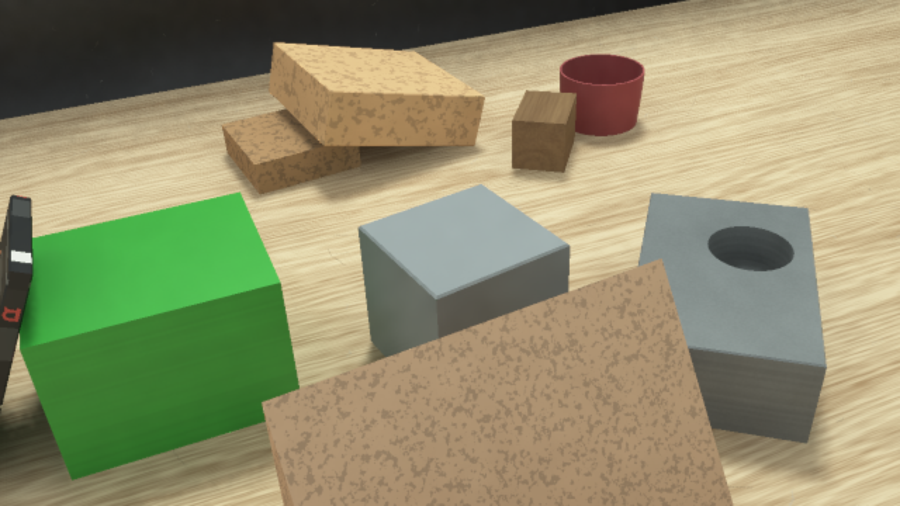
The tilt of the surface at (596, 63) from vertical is 3°.
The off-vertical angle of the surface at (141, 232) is 90°.
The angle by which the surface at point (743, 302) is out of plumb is 90°.
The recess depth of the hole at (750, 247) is 14 mm.
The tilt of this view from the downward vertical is 57°.
